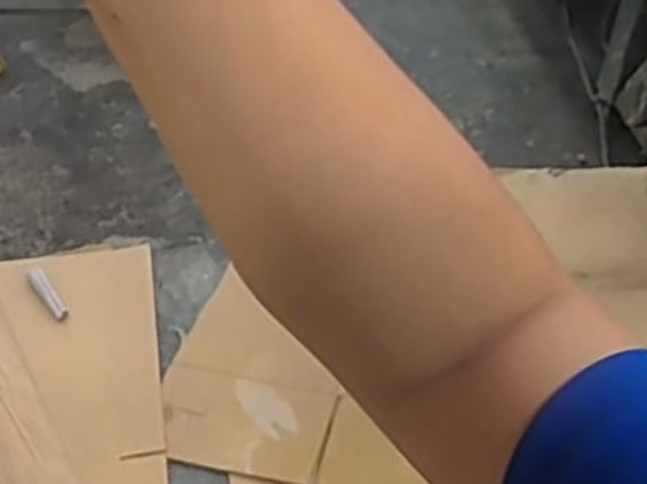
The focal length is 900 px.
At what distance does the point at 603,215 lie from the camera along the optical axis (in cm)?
144.6

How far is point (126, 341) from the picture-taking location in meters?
1.275

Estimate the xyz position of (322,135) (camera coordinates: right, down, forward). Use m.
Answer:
(-0.001, -0.031, 0.268)

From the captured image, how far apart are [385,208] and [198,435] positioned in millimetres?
913

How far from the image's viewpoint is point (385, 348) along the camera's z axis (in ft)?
1.063

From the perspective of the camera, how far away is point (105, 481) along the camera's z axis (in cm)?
108.4

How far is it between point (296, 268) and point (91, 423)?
93.5 centimetres

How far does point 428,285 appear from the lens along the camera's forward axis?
0.300m

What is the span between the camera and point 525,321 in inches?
12.39

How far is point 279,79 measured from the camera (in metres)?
0.255

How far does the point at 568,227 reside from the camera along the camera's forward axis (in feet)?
4.711

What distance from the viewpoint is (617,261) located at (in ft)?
4.560

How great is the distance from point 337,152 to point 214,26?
5.5 cm

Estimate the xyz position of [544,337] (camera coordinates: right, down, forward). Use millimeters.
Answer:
(75, 33, 314)

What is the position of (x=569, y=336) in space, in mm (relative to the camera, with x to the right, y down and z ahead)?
(85, 33, 318)

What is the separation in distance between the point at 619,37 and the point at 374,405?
240.0 centimetres
